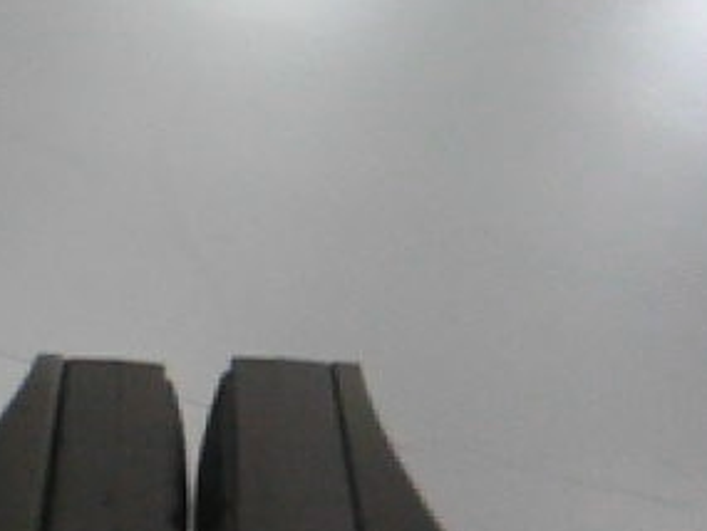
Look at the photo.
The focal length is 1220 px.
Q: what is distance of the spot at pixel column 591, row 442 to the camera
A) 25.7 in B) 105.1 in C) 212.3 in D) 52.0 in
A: D) 52.0 in
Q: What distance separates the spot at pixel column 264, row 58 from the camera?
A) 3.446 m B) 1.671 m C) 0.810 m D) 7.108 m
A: B) 1.671 m
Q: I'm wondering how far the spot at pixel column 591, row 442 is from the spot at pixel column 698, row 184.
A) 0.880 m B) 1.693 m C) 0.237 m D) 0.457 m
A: D) 0.457 m
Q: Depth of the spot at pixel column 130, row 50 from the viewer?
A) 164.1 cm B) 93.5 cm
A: A) 164.1 cm
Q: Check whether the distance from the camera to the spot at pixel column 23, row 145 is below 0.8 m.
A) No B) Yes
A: A) No
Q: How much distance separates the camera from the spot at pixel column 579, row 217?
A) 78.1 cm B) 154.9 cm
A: B) 154.9 cm
